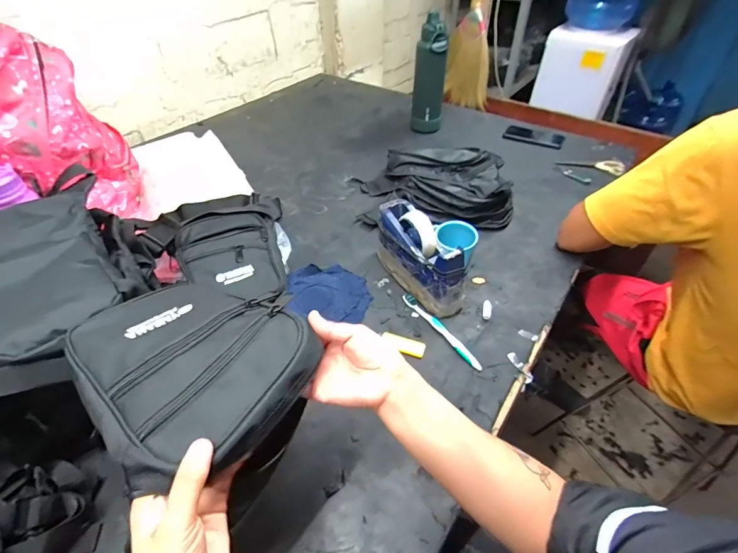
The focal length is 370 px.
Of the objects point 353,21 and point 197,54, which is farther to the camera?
point 353,21

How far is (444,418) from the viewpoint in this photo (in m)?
0.316

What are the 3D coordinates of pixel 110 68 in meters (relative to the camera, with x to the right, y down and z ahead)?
(-0.705, -0.569, 1.006)

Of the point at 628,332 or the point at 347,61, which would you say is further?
the point at 347,61

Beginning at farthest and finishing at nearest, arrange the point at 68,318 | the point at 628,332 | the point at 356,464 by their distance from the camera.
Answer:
the point at 628,332 > the point at 356,464 > the point at 68,318

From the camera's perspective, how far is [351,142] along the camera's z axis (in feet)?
3.587

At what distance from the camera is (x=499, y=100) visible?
1768 millimetres

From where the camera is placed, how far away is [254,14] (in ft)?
4.116

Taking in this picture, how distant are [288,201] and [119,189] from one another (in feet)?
1.153

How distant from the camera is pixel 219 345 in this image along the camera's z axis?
1.085ft

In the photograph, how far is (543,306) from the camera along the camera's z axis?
636mm

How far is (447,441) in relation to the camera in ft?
1.027

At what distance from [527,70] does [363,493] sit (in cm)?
240.8

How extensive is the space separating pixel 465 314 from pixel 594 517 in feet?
1.192

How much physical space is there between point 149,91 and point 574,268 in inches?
48.73

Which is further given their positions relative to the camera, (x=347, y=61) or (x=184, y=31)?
(x=347, y=61)

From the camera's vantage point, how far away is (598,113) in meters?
1.702

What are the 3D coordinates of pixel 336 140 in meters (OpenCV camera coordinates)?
(-0.096, -0.405, 1.095)

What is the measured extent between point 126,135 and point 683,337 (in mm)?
1465

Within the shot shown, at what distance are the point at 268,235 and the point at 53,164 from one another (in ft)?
1.209

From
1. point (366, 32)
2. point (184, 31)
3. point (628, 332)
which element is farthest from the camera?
point (366, 32)

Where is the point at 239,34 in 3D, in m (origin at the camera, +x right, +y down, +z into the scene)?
(-0.436, -0.819, 1.245)

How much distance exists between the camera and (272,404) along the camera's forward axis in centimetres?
29.7
